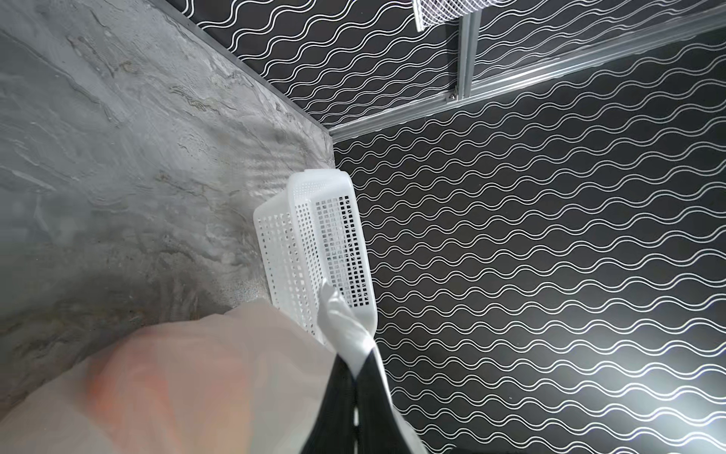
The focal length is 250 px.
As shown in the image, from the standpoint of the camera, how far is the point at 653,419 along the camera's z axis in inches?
20.47

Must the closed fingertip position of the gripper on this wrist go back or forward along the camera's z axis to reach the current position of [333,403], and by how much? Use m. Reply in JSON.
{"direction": "back", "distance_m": 0.029}

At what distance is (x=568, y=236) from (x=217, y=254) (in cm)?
73.4

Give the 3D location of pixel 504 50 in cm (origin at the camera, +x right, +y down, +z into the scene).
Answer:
(32.8, -34.2, 56.4)

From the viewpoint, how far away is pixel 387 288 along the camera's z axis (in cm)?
74.5

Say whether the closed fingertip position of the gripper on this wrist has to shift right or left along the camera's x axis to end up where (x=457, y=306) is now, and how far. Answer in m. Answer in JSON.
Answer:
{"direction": "right", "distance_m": 0.265}

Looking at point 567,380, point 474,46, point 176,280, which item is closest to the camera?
point 176,280

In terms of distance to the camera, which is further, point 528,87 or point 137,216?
point 528,87

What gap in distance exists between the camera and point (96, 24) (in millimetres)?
251

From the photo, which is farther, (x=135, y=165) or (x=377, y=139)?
(x=377, y=139)

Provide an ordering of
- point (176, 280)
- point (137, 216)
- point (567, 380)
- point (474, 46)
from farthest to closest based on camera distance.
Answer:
point (567, 380) > point (474, 46) > point (176, 280) > point (137, 216)

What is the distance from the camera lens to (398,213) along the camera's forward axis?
0.755 metres

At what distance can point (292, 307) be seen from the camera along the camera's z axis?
39.1cm

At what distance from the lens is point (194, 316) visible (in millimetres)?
302

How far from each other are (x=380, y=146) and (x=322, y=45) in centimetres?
36.2

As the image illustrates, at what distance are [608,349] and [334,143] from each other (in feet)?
2.790

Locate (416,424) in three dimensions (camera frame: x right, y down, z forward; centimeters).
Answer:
(15.9, 52.9, 68.4)

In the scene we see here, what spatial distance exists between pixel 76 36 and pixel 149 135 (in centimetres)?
9.2

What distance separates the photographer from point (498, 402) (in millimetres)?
621

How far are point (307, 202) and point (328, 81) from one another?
0.262 meters

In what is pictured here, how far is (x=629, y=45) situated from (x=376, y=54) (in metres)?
0.591

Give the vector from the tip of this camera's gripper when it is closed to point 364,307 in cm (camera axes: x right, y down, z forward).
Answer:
(1.6, 15.2, 50.3)

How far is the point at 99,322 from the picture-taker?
0.732ft

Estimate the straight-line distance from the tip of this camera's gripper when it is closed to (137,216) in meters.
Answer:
0.286

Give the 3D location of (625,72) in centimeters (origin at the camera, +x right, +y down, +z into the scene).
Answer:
(62.6, -31.0, 58.9)

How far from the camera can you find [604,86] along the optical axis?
0.602m
